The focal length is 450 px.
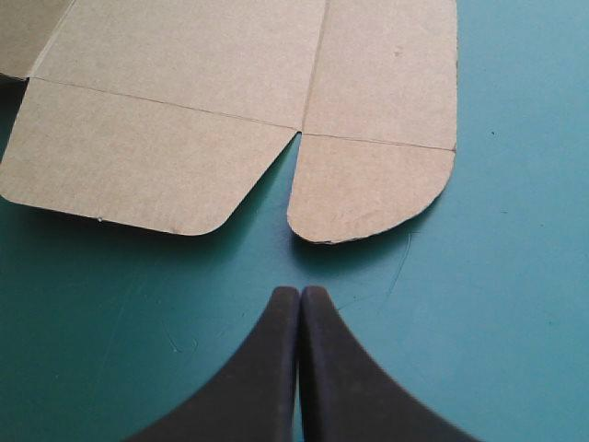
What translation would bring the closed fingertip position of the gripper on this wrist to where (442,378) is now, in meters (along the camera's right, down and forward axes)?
(0.069, 0.052, 0.095)

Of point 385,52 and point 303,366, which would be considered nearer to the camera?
point 303,366

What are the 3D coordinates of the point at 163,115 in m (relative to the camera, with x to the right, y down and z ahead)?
(-0.085, -0.055, 0.298)

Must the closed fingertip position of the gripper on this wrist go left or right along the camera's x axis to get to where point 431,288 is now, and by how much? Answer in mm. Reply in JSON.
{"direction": "right", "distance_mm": 71}

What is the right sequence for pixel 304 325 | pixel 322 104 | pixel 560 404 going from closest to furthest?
pixel 304 325 → pixel 560 404 → pixel 322 104

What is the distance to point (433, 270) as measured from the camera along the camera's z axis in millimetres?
244

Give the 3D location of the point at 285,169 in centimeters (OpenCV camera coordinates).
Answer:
(-0.5, -1.8, 28.0)

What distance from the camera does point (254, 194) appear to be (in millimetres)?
273

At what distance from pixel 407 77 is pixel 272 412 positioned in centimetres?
28.4

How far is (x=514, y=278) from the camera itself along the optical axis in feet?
0.785

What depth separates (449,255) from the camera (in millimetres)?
247

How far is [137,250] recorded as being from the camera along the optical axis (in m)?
0.258

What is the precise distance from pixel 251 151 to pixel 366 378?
0.217 meters

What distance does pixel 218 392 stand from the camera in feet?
0.235

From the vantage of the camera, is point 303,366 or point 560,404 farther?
point 560,404

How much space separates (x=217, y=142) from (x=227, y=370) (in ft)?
0.722

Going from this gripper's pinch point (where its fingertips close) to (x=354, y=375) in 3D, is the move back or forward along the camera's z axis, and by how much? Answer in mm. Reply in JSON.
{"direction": "back", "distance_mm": 44}

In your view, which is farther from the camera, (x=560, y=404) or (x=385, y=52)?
(x=385, y=52)

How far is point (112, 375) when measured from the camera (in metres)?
0.225

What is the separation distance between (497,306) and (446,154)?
9.5 cm

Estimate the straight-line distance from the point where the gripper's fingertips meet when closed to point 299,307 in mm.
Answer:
19

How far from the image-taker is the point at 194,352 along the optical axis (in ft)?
0.749

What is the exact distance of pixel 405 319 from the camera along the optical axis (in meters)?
0.232

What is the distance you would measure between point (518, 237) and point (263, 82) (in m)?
0.187

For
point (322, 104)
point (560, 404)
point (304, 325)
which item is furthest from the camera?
point (322, 104)

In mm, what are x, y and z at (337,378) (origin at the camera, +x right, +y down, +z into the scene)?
(7, 30, 77)

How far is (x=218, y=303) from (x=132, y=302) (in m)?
0.046
